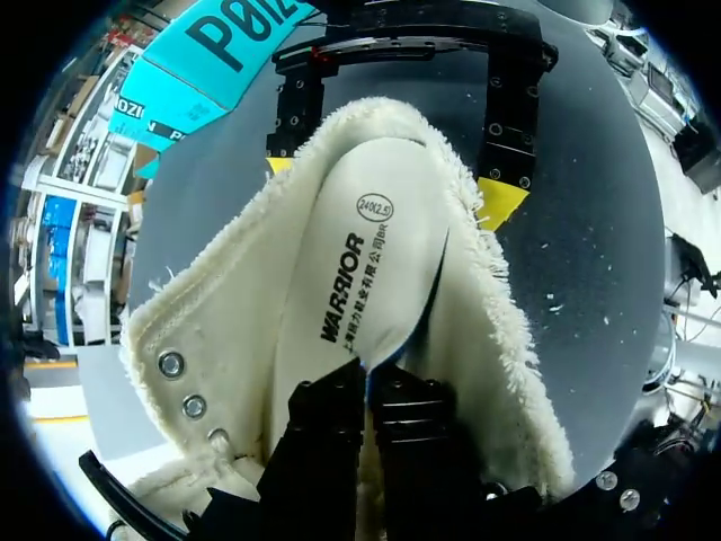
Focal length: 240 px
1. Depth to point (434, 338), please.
9.2 centimeters
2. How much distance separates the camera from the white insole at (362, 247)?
10.1 centimeters
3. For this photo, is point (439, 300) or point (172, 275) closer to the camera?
point (439, 300)
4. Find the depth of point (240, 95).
19.3 centimeters
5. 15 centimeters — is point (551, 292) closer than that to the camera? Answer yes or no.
yes
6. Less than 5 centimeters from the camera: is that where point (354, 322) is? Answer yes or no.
no
